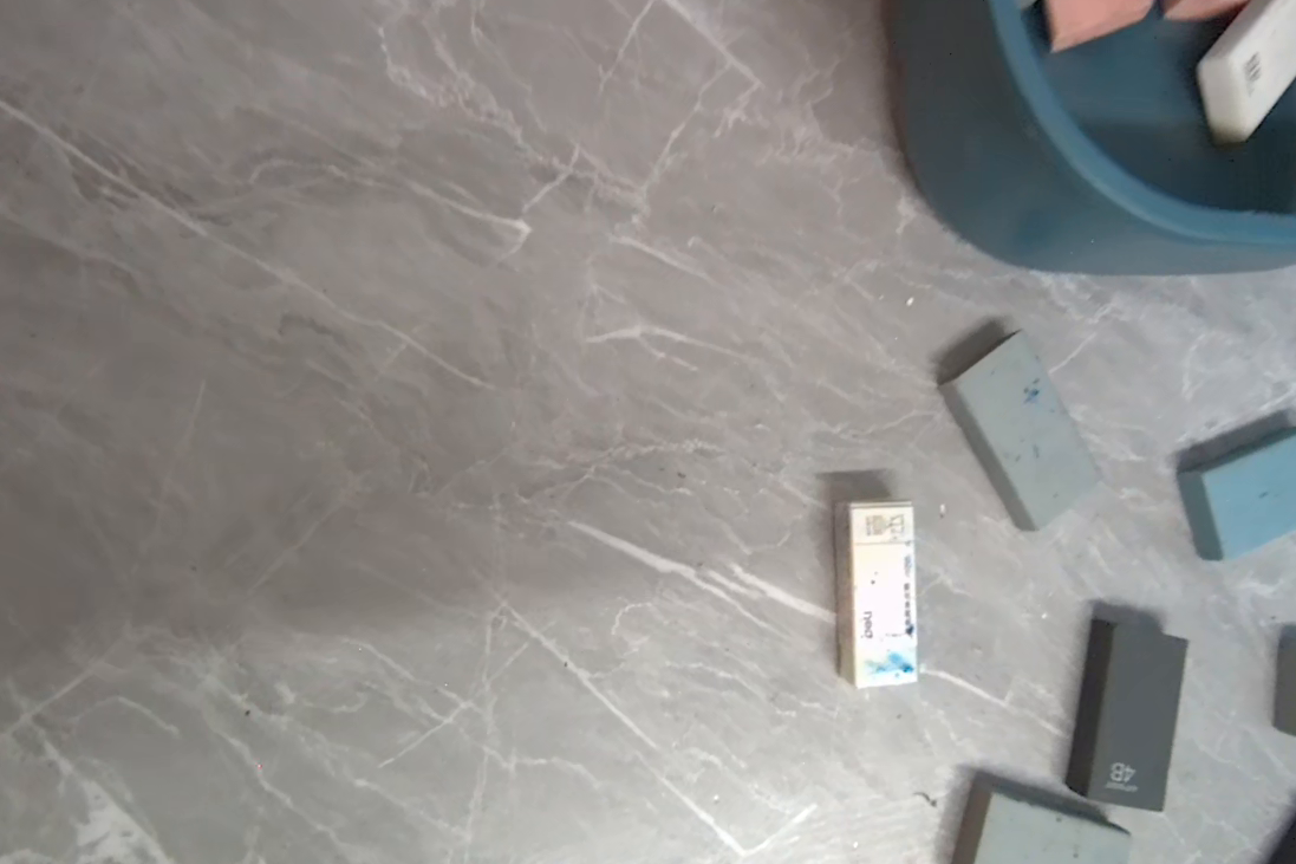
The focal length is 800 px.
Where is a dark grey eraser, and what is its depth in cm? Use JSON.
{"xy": [1133, 667], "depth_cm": 21.4}
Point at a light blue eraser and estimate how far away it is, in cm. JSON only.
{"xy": [1267, 489], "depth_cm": 22.6}
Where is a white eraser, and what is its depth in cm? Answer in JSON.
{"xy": [1259, 56], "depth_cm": 21.8}
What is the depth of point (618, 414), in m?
0.19
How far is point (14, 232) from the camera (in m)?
0.16
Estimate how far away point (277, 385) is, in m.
0.17
